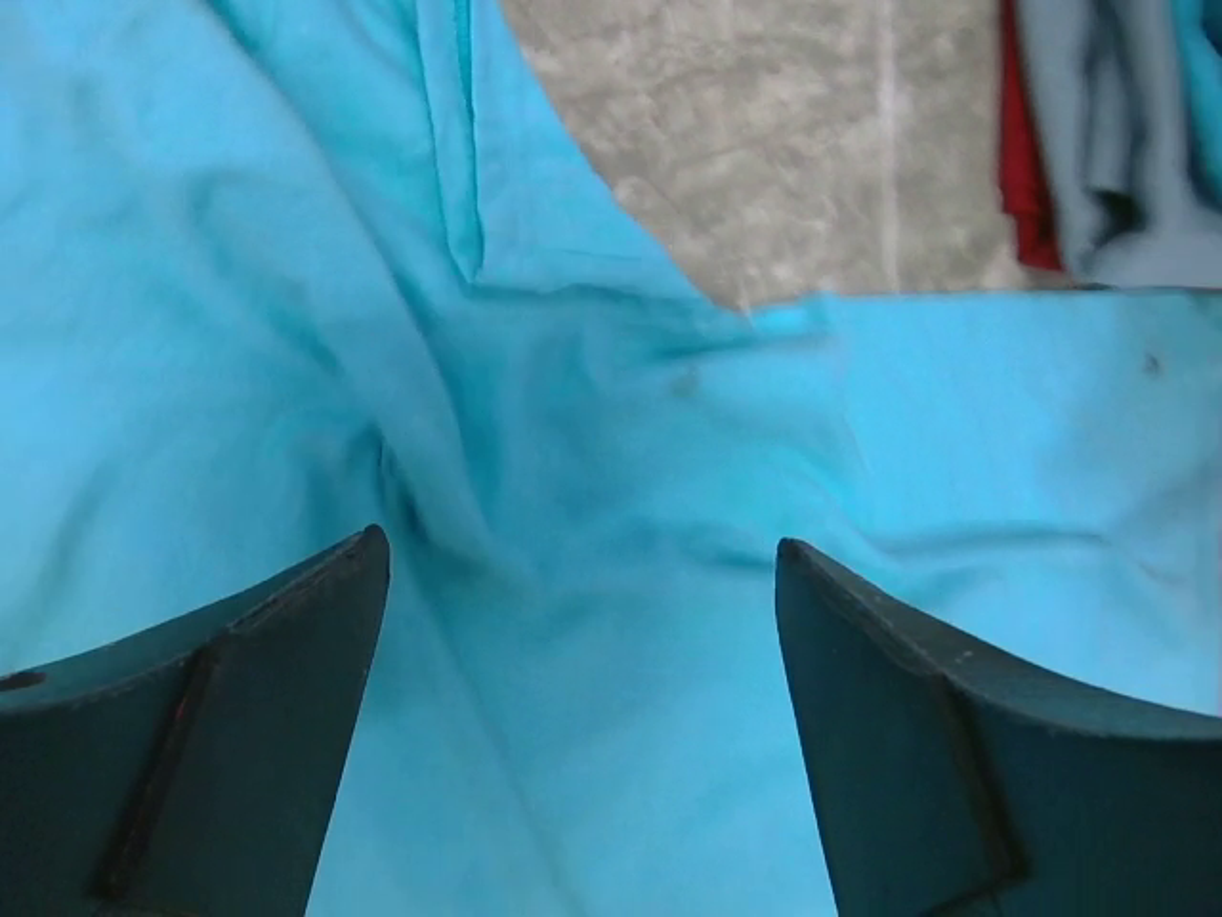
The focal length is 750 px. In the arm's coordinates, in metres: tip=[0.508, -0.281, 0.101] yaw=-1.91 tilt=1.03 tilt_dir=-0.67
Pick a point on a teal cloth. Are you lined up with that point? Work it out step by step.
Teal cloth: pixel (325, 285)
Where the gripper would land if lowered straight down: (476, 539)
Offset right in the image: about -0.042 m
Offset up in the image: about 0.063 m
Image right, in the arm's axes = (cos(yaw), sin(yaw)) = (cos(-1.91), sin(-1.91)) = (-0.333, -0.943)
Image up, in the arm's axes = (-sin(yaw), cos(yaw)) = (0.943, -0.333)
Move = offset right * image right + offset up * image up = -0.042 * (-0.333, -0.943) + 0.063 * (0.943, -0.333) = (0.073, 0.019) m
Goal = tip + move = (0.508, -0.281) + (0.073, 0.019) = (0.581, -0.262) m
Length of the move = sqrt(0.073^2 + 0.019^2) = 0.075 m
Lined up (within 0.02 m)? 0.075 >= 0.02, so no
